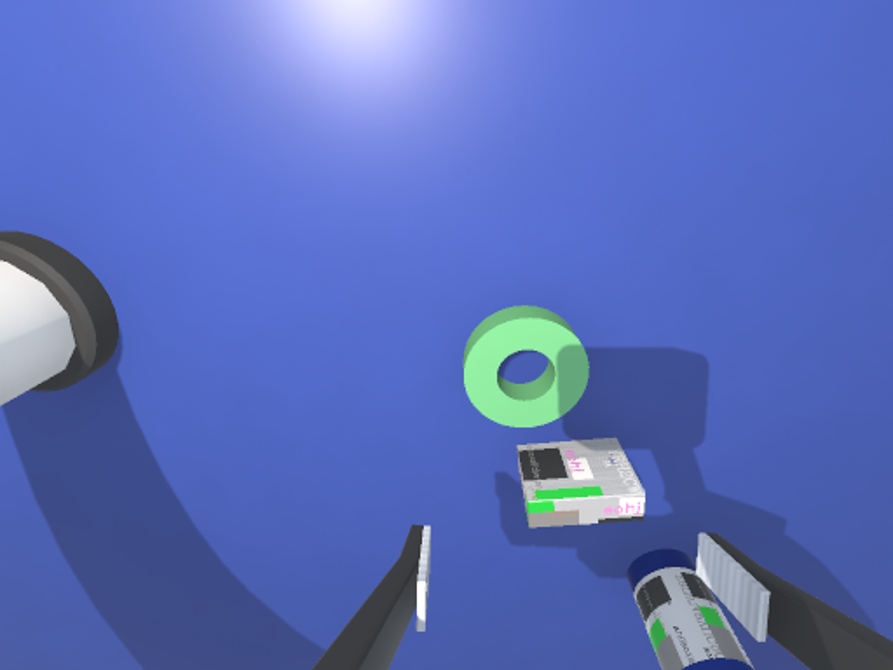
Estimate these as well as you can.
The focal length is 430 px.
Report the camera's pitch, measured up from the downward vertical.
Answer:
24 deg
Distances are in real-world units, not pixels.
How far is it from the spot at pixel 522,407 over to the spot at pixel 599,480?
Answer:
5.9cm
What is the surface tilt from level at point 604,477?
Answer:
90 deg
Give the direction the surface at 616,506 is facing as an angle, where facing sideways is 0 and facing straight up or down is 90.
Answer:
90 deg
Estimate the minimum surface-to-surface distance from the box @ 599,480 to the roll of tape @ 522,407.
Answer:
2.6cm
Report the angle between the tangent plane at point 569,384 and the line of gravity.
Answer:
90 deg
